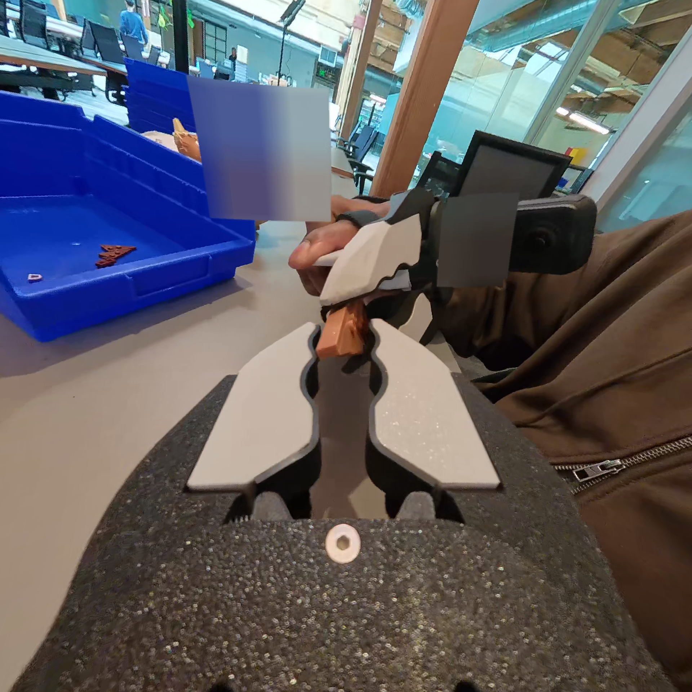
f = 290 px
[request] Is distance camera to the point at x=367, y=57 smaller than 800 centimetres?
[reply] Yes.
[request] Could you estimate how far the point at x=610, y=411 is from the camera (centimetres)? No need to be exact. Number only.
[reply] 25
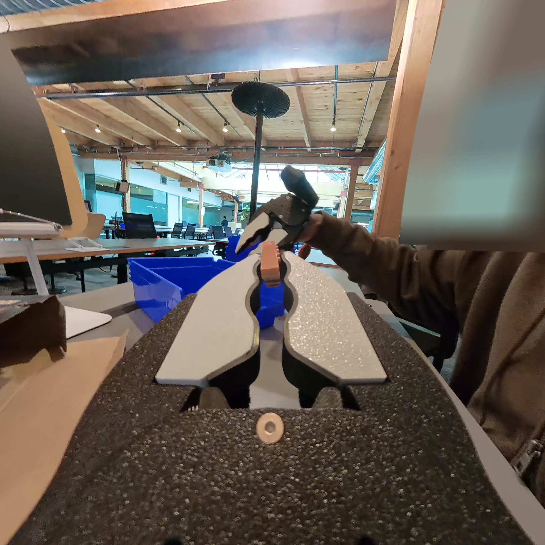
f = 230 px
[request] Is distance camera to the point at x=243, y=234 smaller than 30 centimetres?
[reply] No.
[request] Could you estimate how far the point at x=517, y=453 is from the camera (centimetres)? No need to be exact. Number only.
[reply] 21
